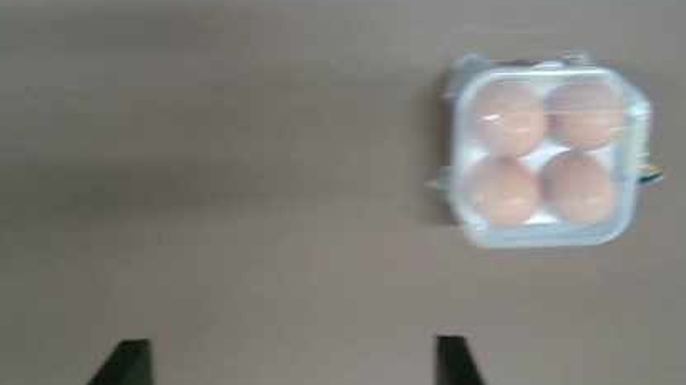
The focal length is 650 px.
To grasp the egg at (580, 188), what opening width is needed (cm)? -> It measures about 4.5 cm.
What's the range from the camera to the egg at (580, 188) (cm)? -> 36.7 cm.
